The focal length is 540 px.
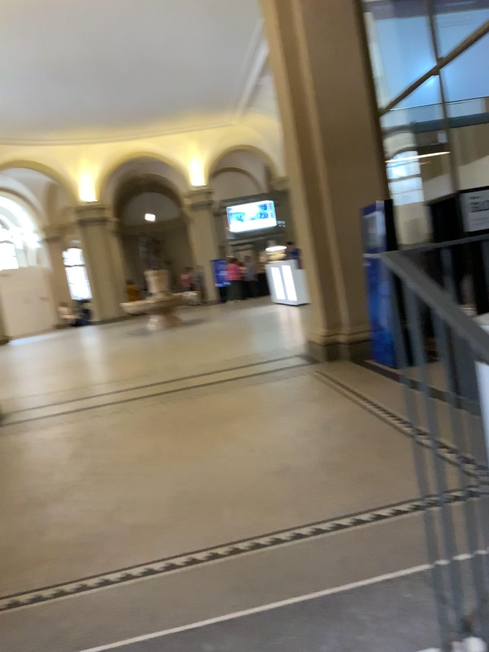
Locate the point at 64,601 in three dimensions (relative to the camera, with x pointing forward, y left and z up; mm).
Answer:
(1890, 630, -960)

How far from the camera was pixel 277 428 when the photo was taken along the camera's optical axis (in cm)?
347

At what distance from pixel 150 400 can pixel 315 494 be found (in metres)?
2.85

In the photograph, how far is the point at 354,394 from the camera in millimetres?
3969

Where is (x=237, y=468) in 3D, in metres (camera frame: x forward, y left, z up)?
(2.87, 0.05, -0.76)

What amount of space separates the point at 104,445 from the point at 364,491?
6.70 ft

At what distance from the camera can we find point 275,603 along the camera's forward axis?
1.66 meters

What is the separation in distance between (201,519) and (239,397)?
2.17m

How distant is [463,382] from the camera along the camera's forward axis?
105 cm

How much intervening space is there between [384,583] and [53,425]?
356 centimetres

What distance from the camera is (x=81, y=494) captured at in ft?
9.47

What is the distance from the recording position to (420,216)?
3.56 meters

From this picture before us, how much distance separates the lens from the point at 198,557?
2.01m

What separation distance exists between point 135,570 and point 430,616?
1053 millimetres

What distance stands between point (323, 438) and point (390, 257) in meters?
2.03

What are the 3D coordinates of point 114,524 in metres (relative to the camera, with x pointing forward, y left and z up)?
(2.43, 0.58, -0.89)

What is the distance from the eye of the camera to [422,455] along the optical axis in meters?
2.45

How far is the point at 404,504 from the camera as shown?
6.86 feet
